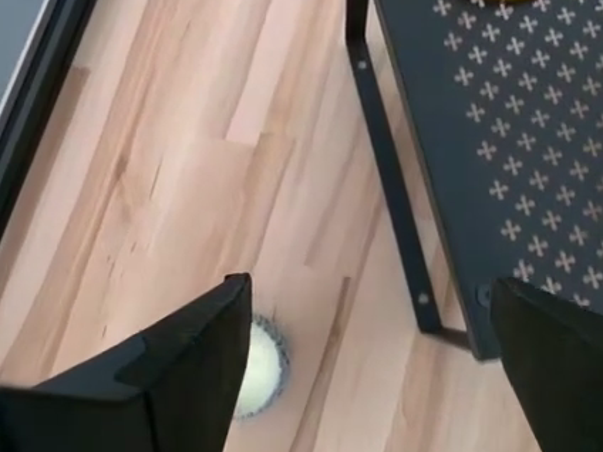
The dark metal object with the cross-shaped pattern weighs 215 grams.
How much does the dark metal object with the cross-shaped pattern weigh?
It weighs 215 grams.

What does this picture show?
A close view of a striped wooden surface with a dark perforated metal object, a small round pale-topped item and the black fingers of a gripper.

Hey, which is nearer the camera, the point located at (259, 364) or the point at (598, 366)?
The point at (598, 366).

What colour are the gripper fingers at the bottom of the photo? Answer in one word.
Black

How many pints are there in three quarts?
There are six pints in three quarts.

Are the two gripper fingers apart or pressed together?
The gripper fingers are apart.

